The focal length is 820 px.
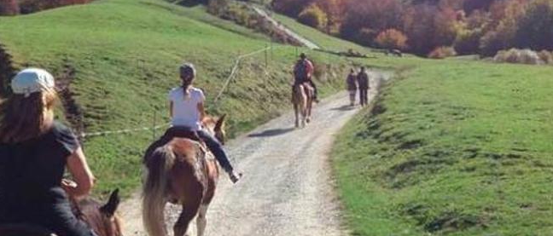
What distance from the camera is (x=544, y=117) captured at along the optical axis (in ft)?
88.7

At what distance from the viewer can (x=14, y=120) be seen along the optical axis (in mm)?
6067

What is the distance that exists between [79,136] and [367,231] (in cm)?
1263

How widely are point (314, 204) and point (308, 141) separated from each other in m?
11.4

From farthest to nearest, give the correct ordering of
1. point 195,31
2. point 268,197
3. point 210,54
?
point 195,31 → point 210,54 → point 268,197

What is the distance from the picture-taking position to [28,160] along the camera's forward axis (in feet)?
20.2

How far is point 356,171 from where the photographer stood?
22.0 meters

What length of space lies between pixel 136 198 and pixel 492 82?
25.2 meters

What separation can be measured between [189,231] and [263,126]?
20276 millimetres

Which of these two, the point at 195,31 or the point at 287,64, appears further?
the point at 195,31

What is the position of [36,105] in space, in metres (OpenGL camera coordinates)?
(-1.77, 0.10, -6.07)

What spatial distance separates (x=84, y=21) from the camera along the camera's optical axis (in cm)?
5586

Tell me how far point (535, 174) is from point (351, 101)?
23.6 metres

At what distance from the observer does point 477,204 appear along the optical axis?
15.6 m

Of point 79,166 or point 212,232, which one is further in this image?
point 212,232

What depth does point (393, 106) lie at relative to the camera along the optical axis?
107 ft

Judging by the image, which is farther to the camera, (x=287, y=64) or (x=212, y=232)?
(x=287, y=64)

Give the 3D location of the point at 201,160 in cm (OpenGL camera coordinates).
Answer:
(-113, -65, -1245)

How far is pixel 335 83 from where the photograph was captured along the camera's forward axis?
53.1 m

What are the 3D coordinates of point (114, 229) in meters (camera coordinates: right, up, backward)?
(-1.58, -1.09, -8.08)

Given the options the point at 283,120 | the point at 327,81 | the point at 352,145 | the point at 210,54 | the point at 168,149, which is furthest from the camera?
the point at 327,81

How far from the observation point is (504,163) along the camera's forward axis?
19534 millimetres

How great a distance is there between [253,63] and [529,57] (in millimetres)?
39916
